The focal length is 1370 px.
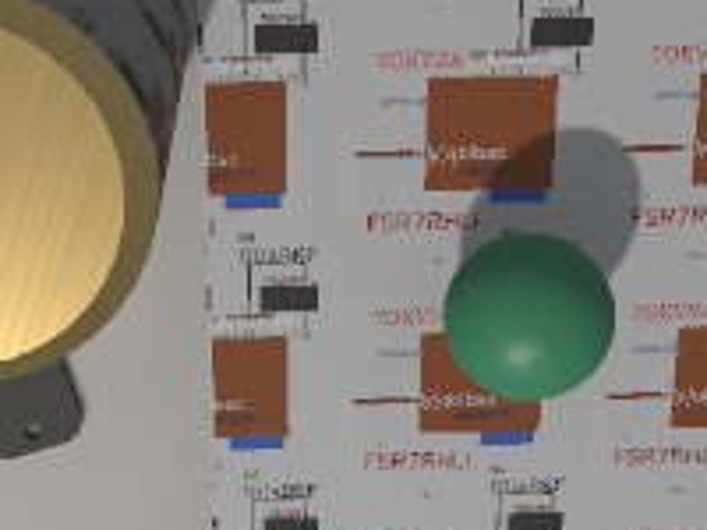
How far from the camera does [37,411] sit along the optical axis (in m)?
0.315

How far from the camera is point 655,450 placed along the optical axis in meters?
0.317

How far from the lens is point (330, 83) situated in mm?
285

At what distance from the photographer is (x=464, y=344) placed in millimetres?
277

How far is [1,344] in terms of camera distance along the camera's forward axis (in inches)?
6.77

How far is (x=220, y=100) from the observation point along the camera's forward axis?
28.4 cm

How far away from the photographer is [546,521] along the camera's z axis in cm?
32.1

